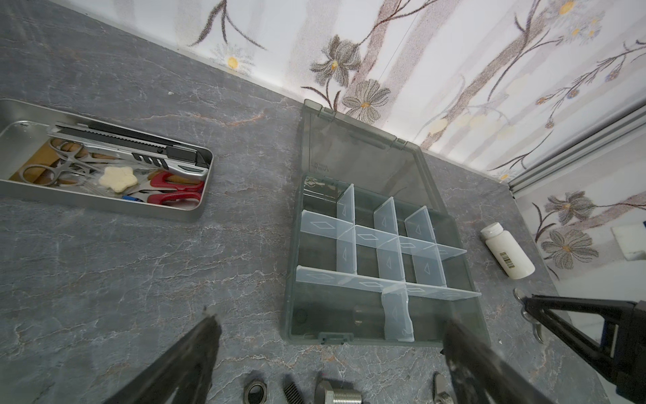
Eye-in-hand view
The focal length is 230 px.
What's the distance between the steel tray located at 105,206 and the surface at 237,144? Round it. Straight-line distance, the steel tray located at 105,206 to the surface at 237,144: 17 cm.
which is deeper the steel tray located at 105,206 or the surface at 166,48 Of the two, the steel tray located at 105,206 and the surface at 166,48, the farther is the surface at 166,48.
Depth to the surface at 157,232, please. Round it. The range from the camera to the surface at 157,232 is 25 cm.
